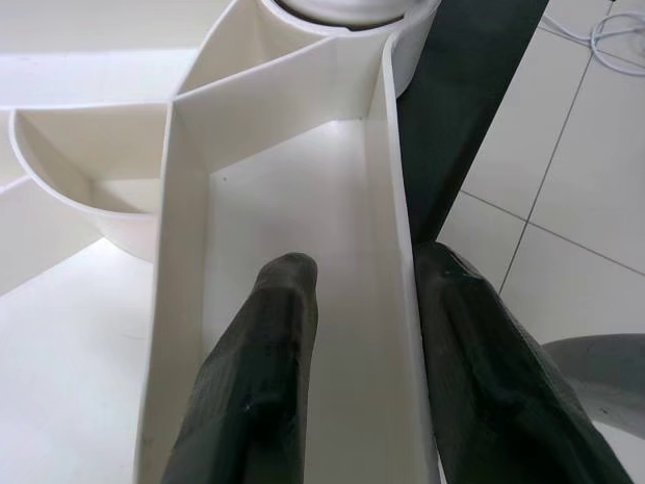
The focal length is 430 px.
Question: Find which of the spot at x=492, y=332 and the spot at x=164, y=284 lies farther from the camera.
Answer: the spot at x=164, y=284

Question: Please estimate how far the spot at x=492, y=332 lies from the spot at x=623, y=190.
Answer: 1.07 m

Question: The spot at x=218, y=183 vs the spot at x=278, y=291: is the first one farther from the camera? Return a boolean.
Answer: true

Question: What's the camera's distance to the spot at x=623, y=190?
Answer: 0.92 m

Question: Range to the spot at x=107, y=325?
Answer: 0.15 m

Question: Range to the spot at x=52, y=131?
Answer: 0.16 m

